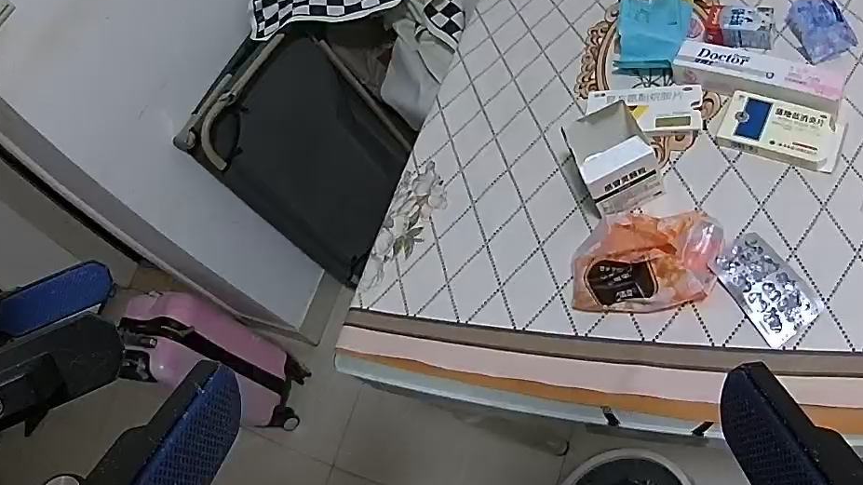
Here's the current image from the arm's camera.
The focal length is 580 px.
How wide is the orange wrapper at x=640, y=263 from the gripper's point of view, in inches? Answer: Around 3 in.
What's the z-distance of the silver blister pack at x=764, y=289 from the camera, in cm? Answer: Around 47 cm.
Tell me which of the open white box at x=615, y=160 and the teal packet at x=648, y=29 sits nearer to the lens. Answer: The open white box.
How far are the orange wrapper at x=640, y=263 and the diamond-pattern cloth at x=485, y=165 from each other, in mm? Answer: Around 267 mm.
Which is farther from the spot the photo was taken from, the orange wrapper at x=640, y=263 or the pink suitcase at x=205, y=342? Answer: The pink suitcase.
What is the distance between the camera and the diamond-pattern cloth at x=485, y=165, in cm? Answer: Around 70 cm.
